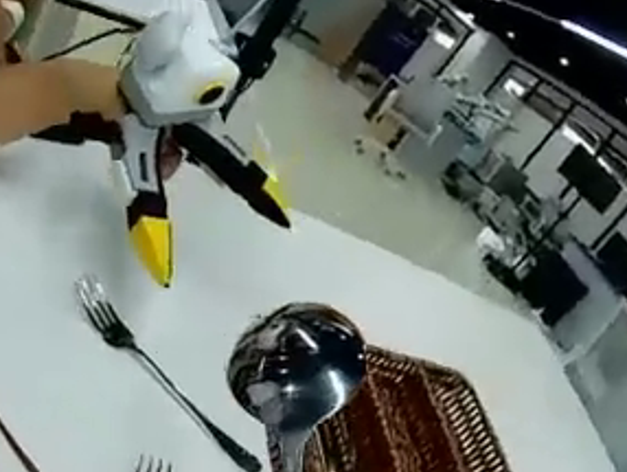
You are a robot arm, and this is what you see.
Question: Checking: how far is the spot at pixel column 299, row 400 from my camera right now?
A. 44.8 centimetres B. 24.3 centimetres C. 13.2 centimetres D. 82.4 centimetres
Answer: C

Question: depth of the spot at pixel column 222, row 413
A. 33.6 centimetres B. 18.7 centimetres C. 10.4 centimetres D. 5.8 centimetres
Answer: A

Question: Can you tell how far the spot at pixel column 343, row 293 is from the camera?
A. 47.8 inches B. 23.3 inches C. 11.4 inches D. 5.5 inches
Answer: B

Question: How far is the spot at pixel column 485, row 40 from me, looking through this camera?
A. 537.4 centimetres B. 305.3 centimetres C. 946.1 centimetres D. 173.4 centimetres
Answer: A

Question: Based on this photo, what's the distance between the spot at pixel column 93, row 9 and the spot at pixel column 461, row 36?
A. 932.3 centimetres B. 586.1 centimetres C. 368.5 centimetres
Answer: B

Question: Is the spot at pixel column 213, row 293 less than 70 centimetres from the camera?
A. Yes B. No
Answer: A

